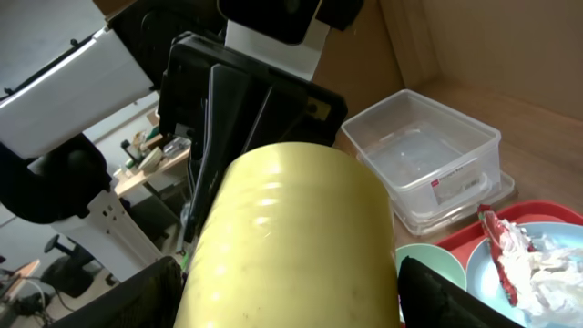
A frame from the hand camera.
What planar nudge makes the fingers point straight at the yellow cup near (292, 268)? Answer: Right: 1 millimetre and up: 16 millimetres
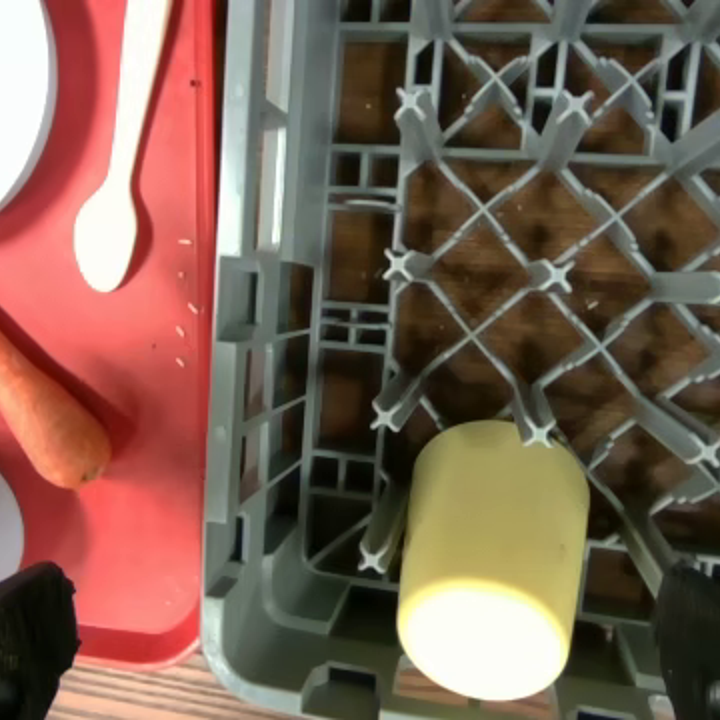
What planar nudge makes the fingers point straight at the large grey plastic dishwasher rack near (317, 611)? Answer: Left: 21 millimetres and down: 151 millimetres
